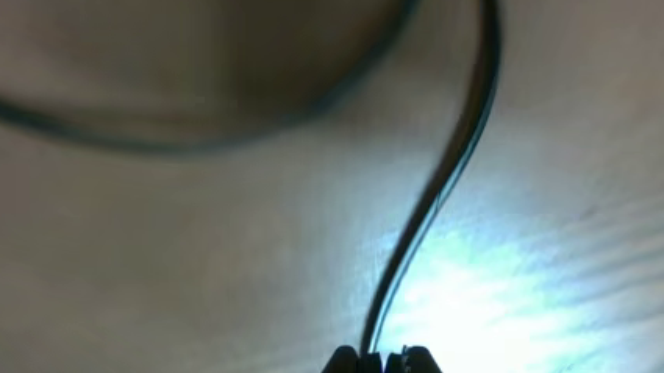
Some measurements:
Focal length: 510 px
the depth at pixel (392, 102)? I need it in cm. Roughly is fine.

15

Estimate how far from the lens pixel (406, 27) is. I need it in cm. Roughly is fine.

14

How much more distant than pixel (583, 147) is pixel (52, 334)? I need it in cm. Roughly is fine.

3

